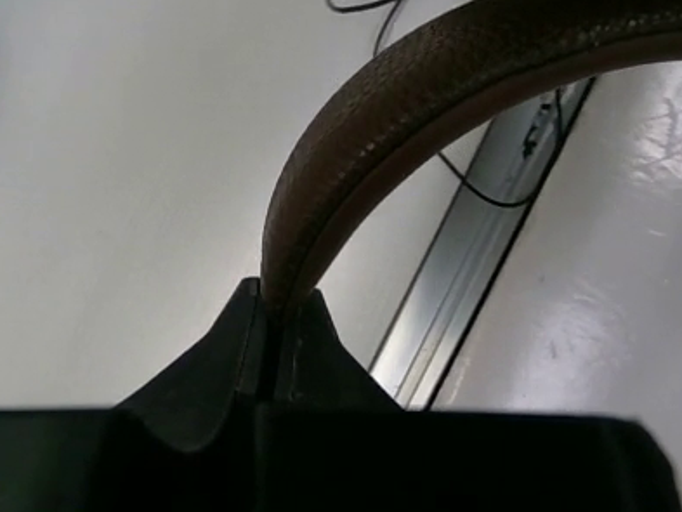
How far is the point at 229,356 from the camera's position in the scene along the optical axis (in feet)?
0.33

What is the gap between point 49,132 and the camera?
417mm

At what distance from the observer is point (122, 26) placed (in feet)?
1.34

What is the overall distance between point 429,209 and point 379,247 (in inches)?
1.46

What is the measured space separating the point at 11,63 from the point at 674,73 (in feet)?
1.30

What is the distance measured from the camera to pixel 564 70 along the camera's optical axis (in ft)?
0.36

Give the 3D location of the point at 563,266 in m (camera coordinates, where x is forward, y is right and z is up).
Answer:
(0.394, 0.126, -0.006)

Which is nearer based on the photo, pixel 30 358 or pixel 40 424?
pixel 40 424

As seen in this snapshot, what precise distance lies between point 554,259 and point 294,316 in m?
0.30

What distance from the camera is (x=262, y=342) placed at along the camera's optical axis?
4.20 inches

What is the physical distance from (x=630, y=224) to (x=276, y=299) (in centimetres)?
32.0

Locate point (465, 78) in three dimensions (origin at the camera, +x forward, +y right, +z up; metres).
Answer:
(0.111, 0.020, 0.029)

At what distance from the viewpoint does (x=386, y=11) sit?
398mm

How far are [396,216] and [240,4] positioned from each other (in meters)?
0.16

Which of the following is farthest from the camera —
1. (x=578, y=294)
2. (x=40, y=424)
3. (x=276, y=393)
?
(x=578, y=294)

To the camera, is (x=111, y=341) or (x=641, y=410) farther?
(x=111, y=341)

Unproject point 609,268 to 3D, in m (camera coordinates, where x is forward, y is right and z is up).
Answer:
(0.392, 0.152, -0.007)

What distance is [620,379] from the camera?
396mm

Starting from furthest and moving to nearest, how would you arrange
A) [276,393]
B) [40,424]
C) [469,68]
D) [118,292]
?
1. [118,292]
2. [469,68]
3. [276,393]
4. [40,424]

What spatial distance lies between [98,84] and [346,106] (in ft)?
1.11

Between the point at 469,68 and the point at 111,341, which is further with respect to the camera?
the point at 111,341

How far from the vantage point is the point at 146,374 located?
1.385 ft

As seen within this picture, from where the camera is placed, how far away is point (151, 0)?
1.337 feet
